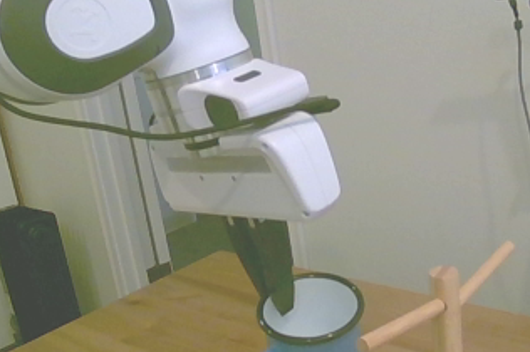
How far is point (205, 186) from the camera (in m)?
0.550
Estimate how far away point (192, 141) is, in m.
0.518
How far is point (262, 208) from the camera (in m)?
0.507
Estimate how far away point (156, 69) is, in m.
0.482
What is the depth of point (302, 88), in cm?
47.9
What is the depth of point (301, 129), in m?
0.467
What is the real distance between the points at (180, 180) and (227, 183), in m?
0.068
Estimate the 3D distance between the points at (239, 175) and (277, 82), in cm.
8.5
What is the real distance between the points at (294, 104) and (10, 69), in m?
0.190
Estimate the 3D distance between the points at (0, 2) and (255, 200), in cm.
21.8
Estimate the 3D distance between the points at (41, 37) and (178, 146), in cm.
16.8
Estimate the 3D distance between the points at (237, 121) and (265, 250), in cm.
12.8
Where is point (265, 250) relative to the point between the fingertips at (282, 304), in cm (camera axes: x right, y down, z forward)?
-1.2, -5.1, -3.7
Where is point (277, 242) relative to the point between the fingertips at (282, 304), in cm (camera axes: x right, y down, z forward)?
-0.2, -5.7, -3.0
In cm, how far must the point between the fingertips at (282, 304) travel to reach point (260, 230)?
8.2
